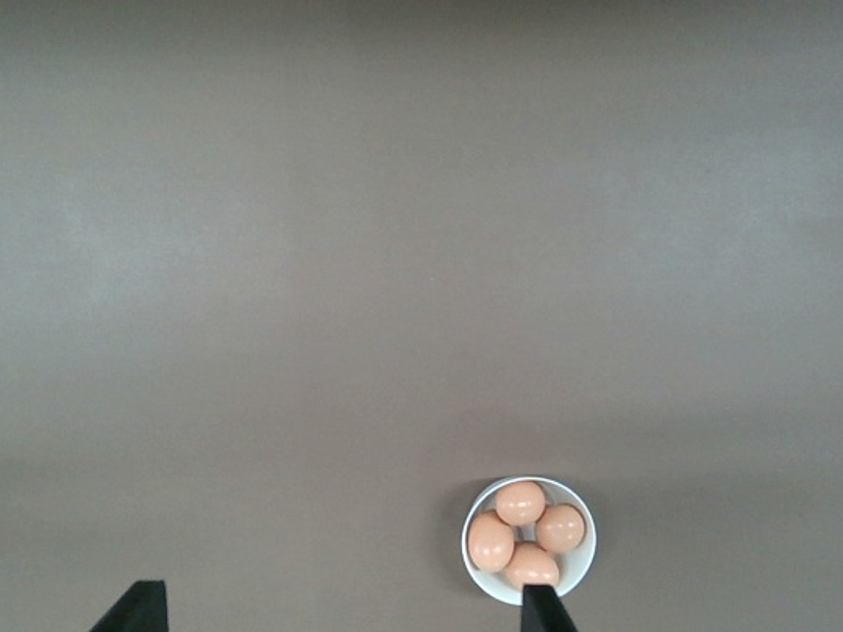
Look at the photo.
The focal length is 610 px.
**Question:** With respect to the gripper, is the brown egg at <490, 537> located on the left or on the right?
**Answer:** right

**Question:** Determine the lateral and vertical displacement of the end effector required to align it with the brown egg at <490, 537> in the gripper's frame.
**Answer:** Shift 0.103 metres right and 0.122 metres down.

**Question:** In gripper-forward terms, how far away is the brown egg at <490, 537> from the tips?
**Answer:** 0.351 metres or so.

